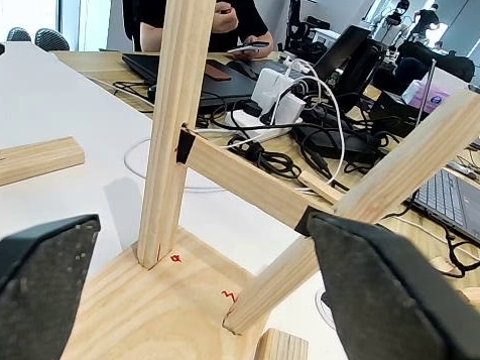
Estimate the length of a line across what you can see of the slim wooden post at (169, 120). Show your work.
Actual size ≈ 3.0 cm
Opposite edges: (154, 119), (194, 124)
Size in the image = √((194 − 154)² + (124 − 119)²) = 40 px
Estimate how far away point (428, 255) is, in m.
0.479
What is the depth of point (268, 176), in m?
0.212
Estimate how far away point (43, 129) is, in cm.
41.8
